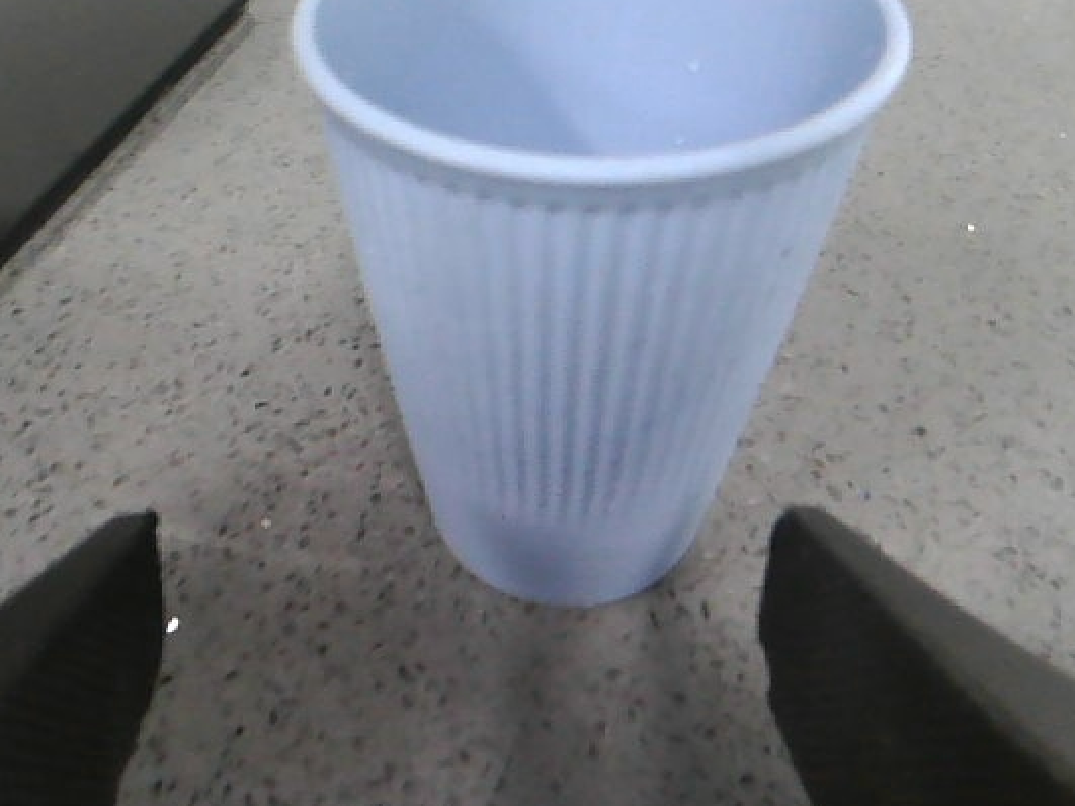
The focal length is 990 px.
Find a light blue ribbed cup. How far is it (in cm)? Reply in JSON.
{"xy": [602, 102], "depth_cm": 18.6}
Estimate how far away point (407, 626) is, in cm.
18.5
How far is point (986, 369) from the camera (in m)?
0.231
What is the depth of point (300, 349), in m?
0.242
